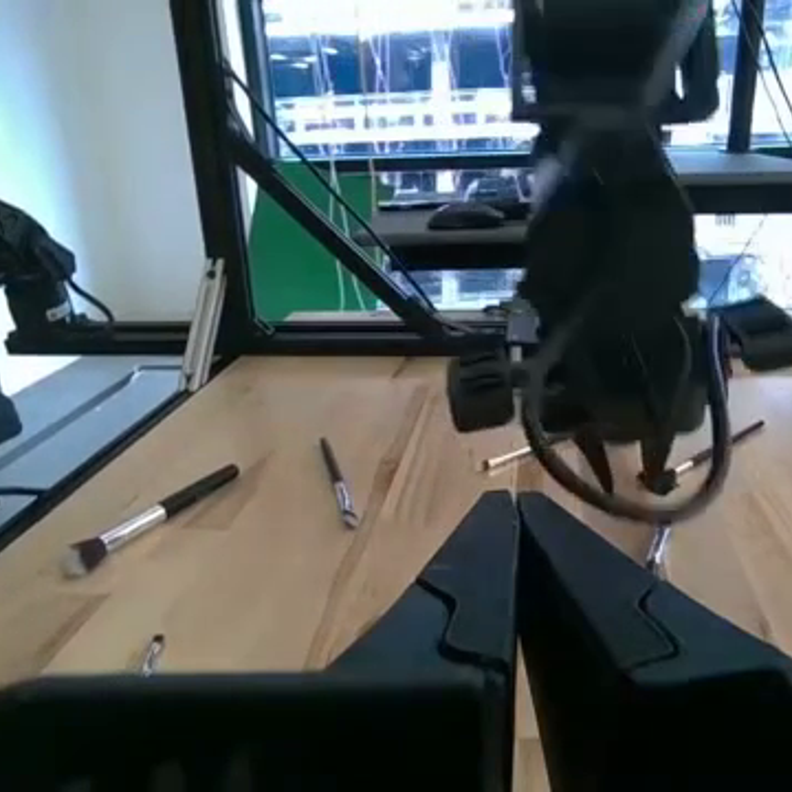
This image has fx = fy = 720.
**Do you know how far the fingertips are from the dark handle at column 218, row 476?
A. 214 millimeters
B. 893 millimeters
C. 438 millimeters**
C.

